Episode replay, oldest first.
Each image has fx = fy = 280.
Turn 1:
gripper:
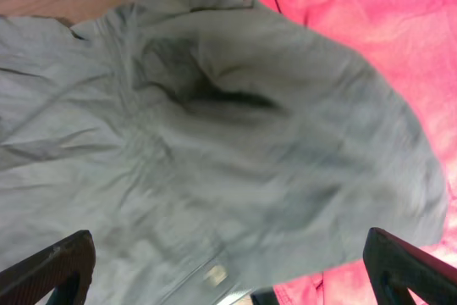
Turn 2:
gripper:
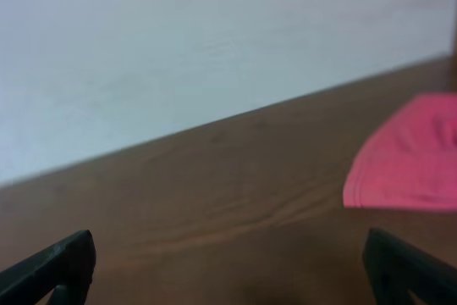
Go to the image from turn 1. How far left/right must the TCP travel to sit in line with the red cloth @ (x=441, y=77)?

10 in to the right

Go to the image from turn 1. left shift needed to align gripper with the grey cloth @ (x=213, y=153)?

yes

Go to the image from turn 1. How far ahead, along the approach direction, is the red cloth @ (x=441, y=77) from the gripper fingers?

10 in

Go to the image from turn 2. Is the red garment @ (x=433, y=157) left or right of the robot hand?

right

